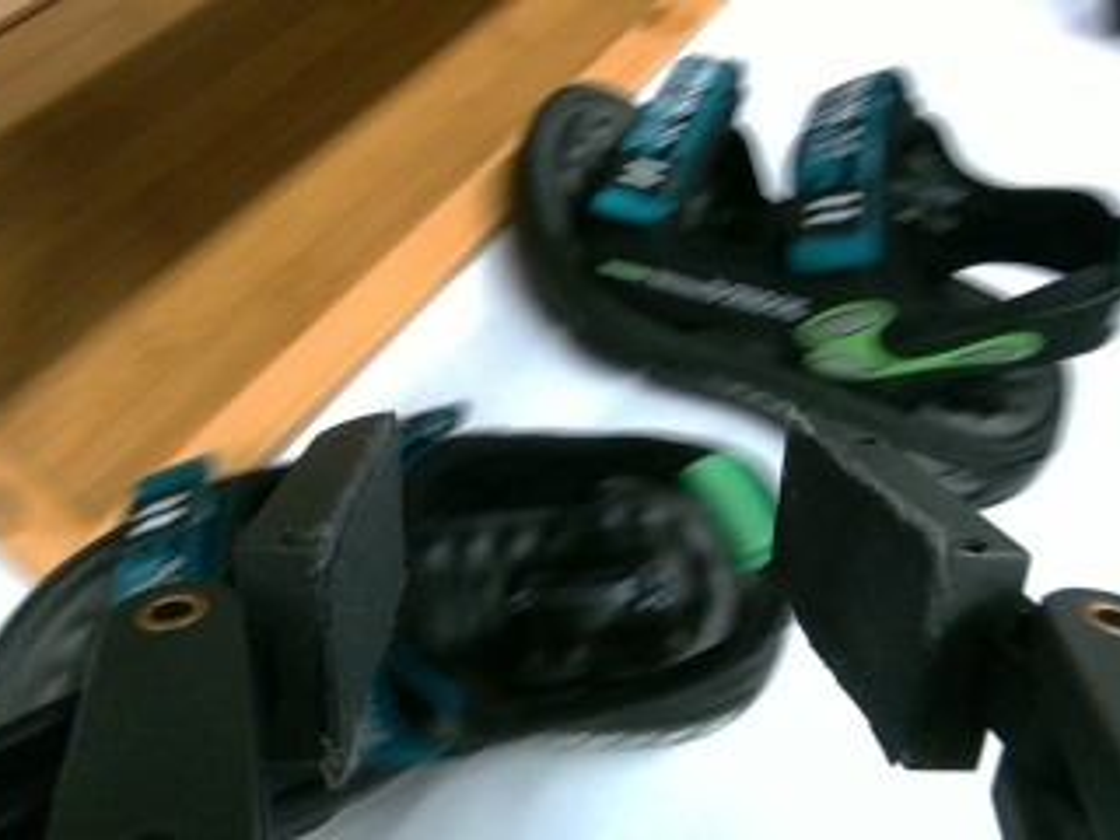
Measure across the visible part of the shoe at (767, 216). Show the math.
Actual size ≈ 16.8 cm
Edges: (534, 127), (1099, 345)
Size in the image = sqrt((1099 - 534)^2 + (345 - 127)^2) = 606 px
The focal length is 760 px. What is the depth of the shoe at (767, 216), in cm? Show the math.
Distance = focal length * actual size / size in the image = 760 * 16.8 / 606 = 21.1 cm
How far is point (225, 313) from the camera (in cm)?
24.4
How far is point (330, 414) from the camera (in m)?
0.23
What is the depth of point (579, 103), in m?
0.25
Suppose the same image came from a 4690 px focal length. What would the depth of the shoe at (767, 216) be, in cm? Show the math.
Distance = focal length * actual size / size in the image = 4690 * 16.8 / 606 = 130.0 cm
